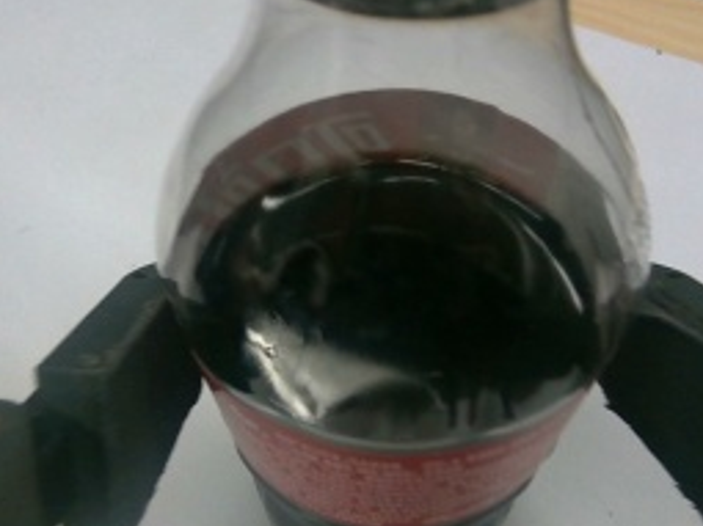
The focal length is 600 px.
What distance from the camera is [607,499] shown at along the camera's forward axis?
149 millimetres

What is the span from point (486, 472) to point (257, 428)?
27mm

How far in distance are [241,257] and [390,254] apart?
17 millimetres

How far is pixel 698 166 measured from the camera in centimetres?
21.7

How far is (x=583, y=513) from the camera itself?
147mm

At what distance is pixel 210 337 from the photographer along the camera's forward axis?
0.233ft

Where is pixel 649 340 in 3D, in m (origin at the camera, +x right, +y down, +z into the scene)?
(0.039, 0.010, 0.079)

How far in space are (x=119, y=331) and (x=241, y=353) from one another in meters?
0.016

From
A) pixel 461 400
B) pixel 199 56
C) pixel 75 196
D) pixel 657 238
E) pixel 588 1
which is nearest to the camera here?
pixel 461 400

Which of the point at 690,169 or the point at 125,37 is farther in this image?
the point at 125,37

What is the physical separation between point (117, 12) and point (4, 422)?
29.9 cm

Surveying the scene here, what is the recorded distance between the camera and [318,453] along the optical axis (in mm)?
67

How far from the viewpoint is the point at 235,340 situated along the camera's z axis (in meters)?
0.069

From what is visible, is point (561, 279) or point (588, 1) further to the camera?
point (588, 1)

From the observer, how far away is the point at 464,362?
0.063 meters

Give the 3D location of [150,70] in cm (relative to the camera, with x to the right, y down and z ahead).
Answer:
(-9.3, -8.9, 27.4)

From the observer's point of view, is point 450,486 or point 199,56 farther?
point 199,56

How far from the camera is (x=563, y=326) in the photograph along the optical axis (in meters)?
0.066

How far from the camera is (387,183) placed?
0.218 feet

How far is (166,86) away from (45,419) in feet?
0.743

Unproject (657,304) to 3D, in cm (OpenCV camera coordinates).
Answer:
(4.0, 0.5, 8.0)

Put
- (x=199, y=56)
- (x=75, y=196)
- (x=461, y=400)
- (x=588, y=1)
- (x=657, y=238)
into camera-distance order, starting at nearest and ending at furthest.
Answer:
(x=461, y=400) → (x=657, y=238) → (x=75, y=196) → (x=199, y=56) → (x=588, y=1)
